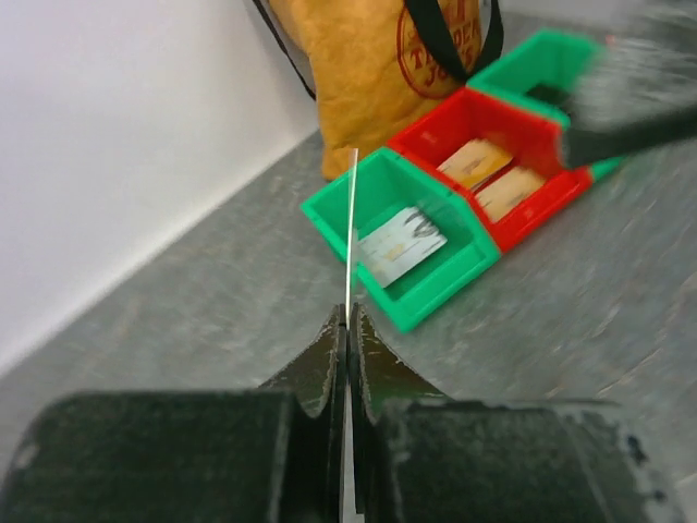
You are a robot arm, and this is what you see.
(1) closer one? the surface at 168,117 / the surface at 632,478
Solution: the surface at 632,478
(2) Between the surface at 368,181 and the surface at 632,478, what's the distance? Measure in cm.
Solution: approximately 47.3 cm
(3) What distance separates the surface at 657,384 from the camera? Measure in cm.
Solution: approximately 31.7 cm
